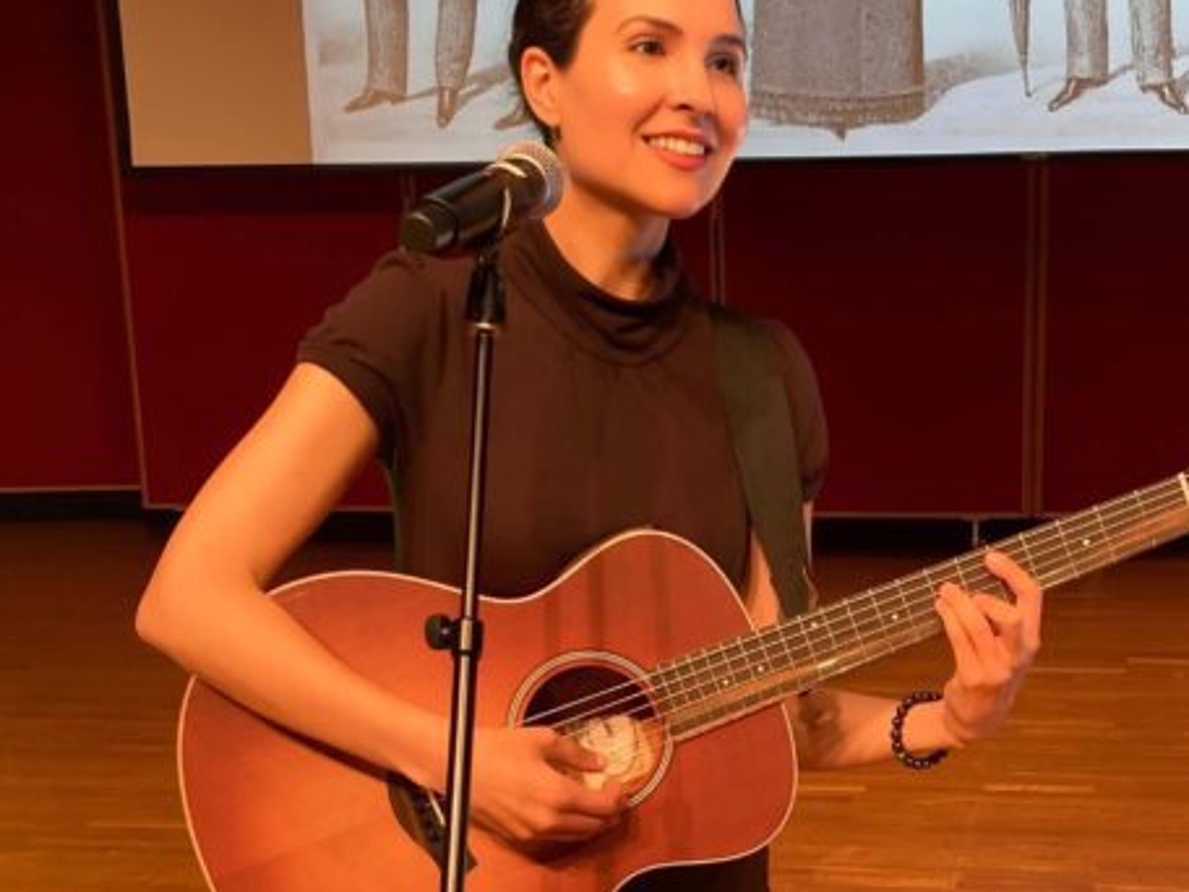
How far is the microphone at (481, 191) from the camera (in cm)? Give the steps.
Opposite edges: (404, 249), (560, 163)
Actual span across the line of sight ≈ 12.7 cm
Span in pixels = √((560 − 404)² + (249 − 163)²) = 178 px
Focal length ≈ 1410 px
Depth = focal length × actual span / span in pixels = 1410 × 12.7 / 178 = 100.6 cm
